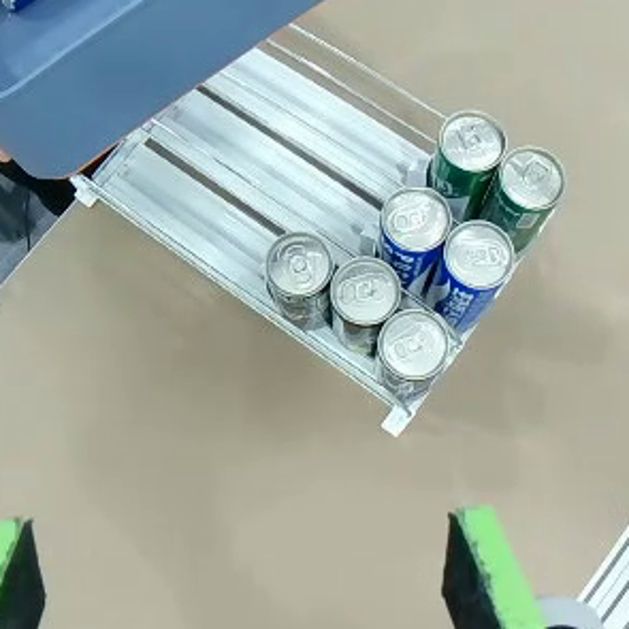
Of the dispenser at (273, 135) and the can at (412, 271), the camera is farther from the dispenser.
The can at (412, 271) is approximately 4.9 centimetres in width.
